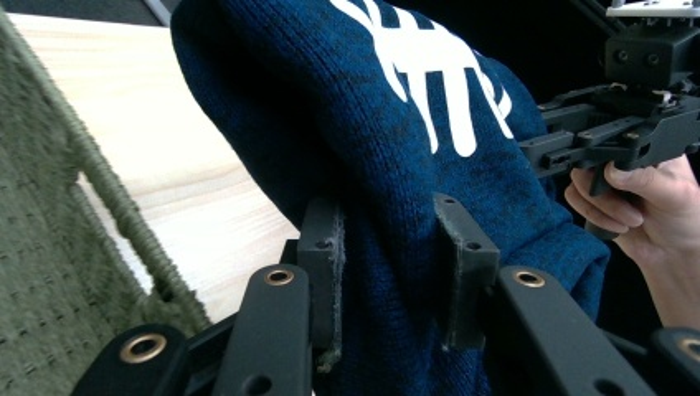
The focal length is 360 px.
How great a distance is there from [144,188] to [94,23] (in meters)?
0.230

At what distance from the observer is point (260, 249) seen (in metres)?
0.328

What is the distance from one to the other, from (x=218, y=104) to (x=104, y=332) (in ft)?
0.675

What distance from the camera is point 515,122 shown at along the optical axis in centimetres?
21.5

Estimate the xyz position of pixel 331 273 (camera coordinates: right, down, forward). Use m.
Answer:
(-0.004, 0.016, 0.076)

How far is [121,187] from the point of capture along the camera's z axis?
6.47 inches

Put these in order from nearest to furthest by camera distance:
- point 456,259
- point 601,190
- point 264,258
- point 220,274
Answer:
point 456,259 < point 601,190 < point 220,274 < point 264,258

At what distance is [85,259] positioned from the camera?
222mm

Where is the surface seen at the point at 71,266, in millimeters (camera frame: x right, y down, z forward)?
(-184, 45, 234)

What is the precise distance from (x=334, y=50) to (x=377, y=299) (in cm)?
5.9

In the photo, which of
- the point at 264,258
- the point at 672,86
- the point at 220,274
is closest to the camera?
the point at 672,86

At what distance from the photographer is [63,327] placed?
0.213 meters

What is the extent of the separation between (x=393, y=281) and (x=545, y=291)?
0.034 m

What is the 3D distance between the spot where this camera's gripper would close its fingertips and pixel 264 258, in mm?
235

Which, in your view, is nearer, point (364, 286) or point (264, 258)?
point (364, 286)

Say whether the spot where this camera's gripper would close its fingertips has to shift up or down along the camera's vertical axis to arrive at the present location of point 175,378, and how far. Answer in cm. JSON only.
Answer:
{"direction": "down", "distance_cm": 1.9}

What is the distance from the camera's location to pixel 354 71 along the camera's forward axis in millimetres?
81

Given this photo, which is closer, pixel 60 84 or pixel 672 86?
pixel 672 86

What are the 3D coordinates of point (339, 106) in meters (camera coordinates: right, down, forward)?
(-0.002, -0.021, 0.080)

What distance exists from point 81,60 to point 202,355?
1.347ft

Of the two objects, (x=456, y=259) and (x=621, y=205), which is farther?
(x=621, y=205)

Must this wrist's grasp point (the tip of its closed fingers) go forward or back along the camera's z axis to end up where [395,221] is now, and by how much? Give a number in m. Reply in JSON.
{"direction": "back", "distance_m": 0.028}

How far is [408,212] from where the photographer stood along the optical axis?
0.085 metres

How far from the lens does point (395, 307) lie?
3.41 inches

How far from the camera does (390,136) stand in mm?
83

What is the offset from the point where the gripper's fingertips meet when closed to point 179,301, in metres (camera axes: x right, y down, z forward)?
(-0.082, 0.036, 0.038)

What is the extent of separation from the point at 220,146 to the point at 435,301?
344 millimetres
